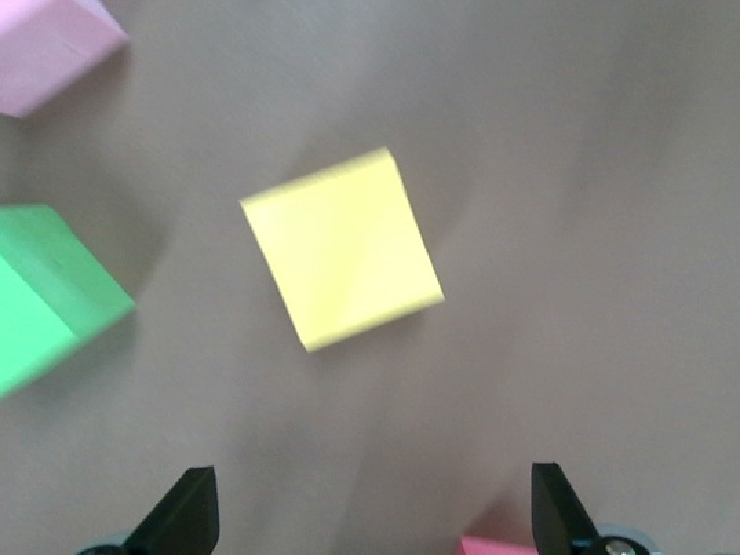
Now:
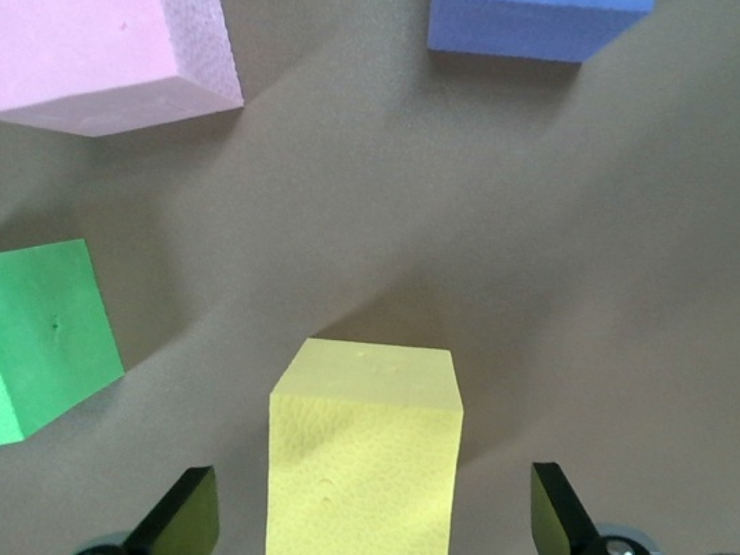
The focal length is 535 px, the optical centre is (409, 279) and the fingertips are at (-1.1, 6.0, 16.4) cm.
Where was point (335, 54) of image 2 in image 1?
out of view
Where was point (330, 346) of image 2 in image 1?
[287, 193]
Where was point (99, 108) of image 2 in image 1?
[9, 58]
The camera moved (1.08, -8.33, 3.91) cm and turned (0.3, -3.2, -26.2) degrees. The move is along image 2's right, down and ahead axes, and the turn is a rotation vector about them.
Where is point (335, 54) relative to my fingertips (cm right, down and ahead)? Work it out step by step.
Same point in image 1: out of view, so can't triangulate
Depth ≈ 20.1 cm
Right of the camera = (x - centre x) × depth / focal length = (335 - 409) × 20.1 / 535 = -2.8 cm
Down from the camera = (y - centre y) × depth / focal length = (54 - 279) × 20.1 / 535 = -8.5 cm
Offset = (right, down, depth) - fingertips = (-2.8, -8.5, 20.1) - (-1.1, 6.0, 16.4) = (-1.7, -14.5, 3.7) cm
Between the fingers? no
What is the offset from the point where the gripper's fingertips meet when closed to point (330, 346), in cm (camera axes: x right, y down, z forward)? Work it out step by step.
Same point in image 1: (287, 193)
Lens distortion: small
With the camera's turn undone = (287, 193) rotated by (-0.3, 3.2, 26.2) degrees = (366, 159)
Disparity in y = 159 - 346 = -187 px
Pixels from centre = 159 - 279 = -120 px
Depth = (focal length × move down - pixels from centre × move ahead) / disparity = (535 × (-8.33) - (-120) × 3.91) / (-187) = (-4456.55 - (-469.2)) / (-187) = -3987.35 / (-187) = 21.3 cm
Right of the camera = (x - centre x) × depth / focal length = (330 - 409) × 21.3 / 535 = -3.1 cm
Down from the camera = (y - centre y) × depth / focal length = (346 - 279) × 21.3 / 535 = 2.7 cm
Offset = (right, down, depth) - fingertips = (-3.1, 2.7, 21.3) - (-1.1, 6.0, 16.4) = (-2.0, -3.3, 4.9) cm
Between the fingers? no
